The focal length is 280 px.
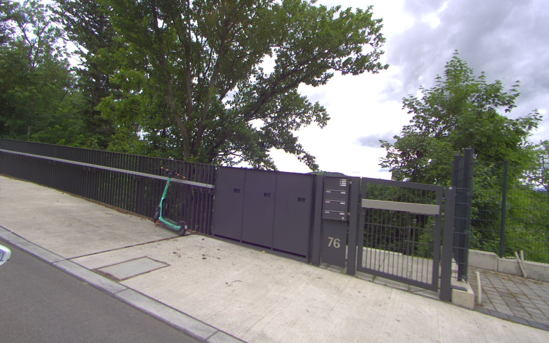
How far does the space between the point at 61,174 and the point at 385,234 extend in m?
10.7

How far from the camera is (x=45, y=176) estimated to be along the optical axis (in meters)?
9.14

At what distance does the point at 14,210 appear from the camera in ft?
19.3

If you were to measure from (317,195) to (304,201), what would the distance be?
0.87 ft

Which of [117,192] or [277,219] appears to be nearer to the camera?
[277,219]

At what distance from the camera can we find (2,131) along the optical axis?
18.0 metres

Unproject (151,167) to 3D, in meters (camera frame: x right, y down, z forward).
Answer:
(-3.61, -0.34, 8.15)

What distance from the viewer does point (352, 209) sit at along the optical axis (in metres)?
4.51

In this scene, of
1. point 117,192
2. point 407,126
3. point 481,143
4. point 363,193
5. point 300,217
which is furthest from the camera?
point 407,126

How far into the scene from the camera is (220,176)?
5.77 m

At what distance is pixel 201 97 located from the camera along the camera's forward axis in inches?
291

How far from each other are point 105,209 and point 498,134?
11.1 meters

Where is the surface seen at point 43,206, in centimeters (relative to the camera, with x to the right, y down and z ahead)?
(-541, 60, 656)

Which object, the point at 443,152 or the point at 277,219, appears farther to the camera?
the point at 443,152

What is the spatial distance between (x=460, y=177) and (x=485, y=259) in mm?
2084

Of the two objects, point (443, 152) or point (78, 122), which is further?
point (78, 122)

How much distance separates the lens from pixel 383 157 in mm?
10565

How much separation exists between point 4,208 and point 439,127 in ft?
40.0

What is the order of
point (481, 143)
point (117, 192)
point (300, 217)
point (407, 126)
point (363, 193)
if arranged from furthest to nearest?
point (407, 126) > point (481, 143) > point (117, 192) > point (300, 217) > point (363, 193)

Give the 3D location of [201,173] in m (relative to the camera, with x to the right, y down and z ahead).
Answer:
(-1.62, -0.12, 6.11)

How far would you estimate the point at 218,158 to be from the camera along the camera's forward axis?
9552mm

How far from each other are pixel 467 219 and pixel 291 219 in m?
2.69

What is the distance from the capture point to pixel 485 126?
23.8 feet
